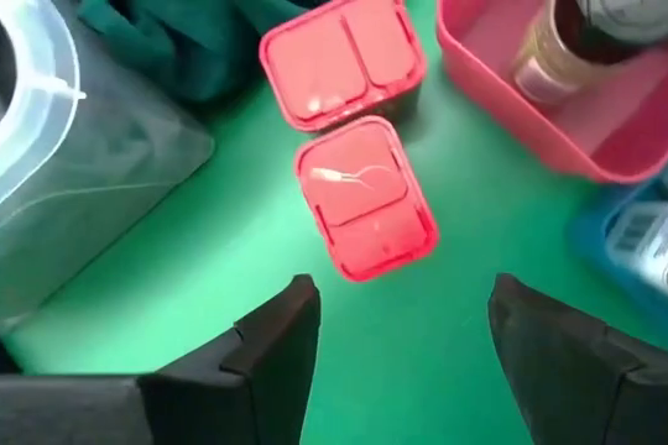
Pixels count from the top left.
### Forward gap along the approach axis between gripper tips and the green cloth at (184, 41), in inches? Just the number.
4.9

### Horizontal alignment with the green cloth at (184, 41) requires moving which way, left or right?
left

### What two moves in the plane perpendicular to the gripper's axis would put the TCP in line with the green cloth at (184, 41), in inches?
4.0 left, then 3.0 up

